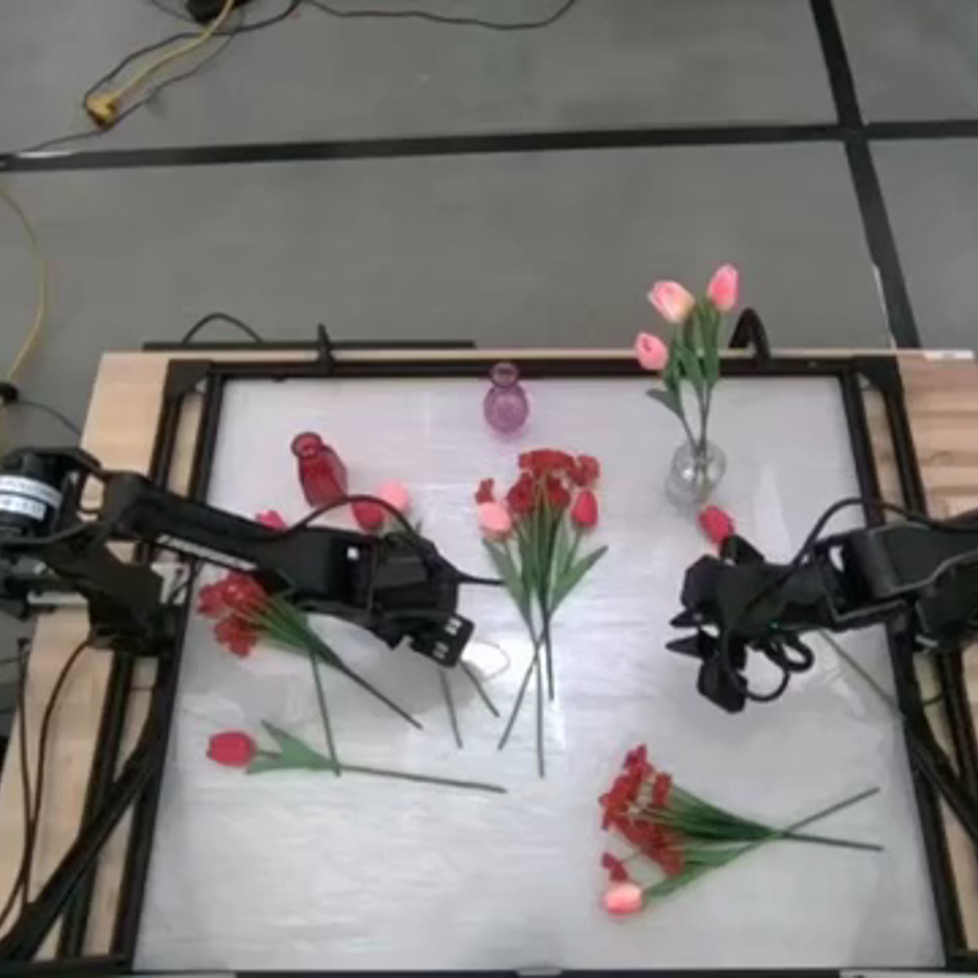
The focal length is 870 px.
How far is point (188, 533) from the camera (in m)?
0.71
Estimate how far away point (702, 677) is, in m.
0.82
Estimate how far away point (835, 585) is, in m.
0.75
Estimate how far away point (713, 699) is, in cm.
82.2
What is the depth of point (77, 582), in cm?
81.3
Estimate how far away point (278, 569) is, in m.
0.77
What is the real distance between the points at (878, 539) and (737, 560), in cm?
17.2
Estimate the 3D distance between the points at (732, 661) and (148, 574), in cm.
60.4
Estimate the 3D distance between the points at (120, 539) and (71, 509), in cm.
7.8
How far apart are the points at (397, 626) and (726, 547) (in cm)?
35.8
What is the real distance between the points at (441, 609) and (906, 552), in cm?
42.0
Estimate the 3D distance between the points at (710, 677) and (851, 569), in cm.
16.6
